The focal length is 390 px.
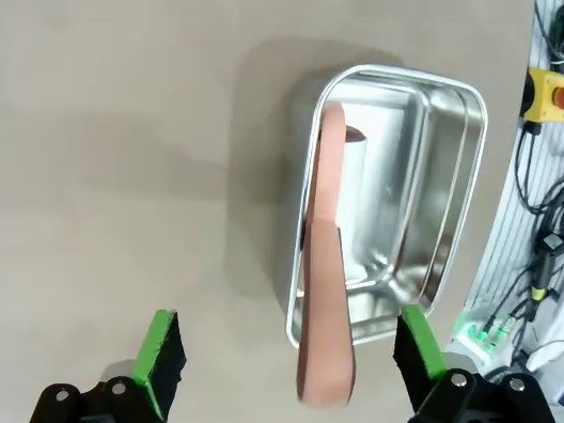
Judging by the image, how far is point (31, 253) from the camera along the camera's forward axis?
0.21 m

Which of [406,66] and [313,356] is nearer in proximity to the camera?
[313,356]

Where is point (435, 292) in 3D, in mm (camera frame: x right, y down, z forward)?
(116, 61, 275)

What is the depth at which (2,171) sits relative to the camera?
7.36 inches

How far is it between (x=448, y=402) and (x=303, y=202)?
13.3 centimetres

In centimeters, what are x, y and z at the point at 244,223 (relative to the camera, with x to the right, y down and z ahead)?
(-2.5, 0.8, 25.9)

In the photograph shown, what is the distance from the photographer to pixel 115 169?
21.4 centimetres

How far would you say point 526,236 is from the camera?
2.086 ft

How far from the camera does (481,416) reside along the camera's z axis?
0.09m

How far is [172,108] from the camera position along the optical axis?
0.696 ft

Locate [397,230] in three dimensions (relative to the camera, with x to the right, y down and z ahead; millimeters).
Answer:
(93, 15, 304)

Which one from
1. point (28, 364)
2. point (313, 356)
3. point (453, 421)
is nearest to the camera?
point (453, 421)

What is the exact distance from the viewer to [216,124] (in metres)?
0.23

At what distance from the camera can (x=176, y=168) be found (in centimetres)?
22.7

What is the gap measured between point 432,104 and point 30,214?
0.28 meters

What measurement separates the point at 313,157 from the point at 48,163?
0.15 metres

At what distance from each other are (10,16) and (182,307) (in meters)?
0.22

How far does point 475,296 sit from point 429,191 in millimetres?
477

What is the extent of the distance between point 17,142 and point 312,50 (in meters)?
0.19

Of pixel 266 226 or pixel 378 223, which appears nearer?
pixel 266 226

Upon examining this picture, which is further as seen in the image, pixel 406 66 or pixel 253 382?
pixel 253 382

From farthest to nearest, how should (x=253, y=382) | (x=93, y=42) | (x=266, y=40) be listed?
(x=253, y=382)
(x=266, y=40)
(x=93, y=42)

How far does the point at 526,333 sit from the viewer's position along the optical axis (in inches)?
31.62
